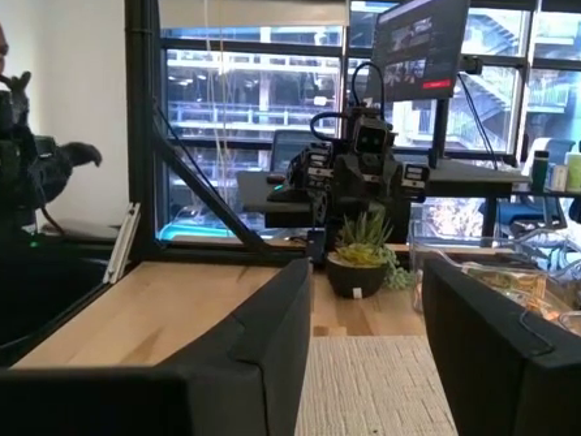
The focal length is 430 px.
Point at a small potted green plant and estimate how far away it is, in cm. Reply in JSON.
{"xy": [361, 267], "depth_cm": 63.2}
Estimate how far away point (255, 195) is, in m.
1.111
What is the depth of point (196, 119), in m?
3.264
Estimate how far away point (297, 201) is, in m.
1.036
